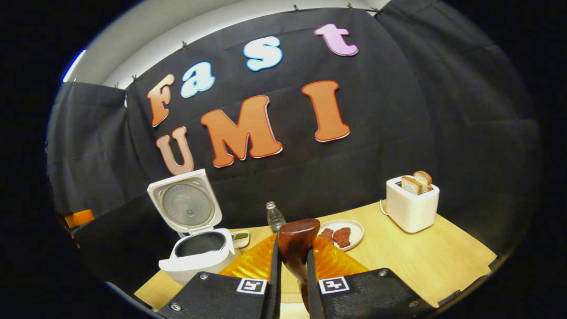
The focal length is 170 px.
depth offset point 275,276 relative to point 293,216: -76.1 cm
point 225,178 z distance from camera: 83.4 cm
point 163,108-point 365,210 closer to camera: point 365,210
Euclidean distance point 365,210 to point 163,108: 129.7 cm
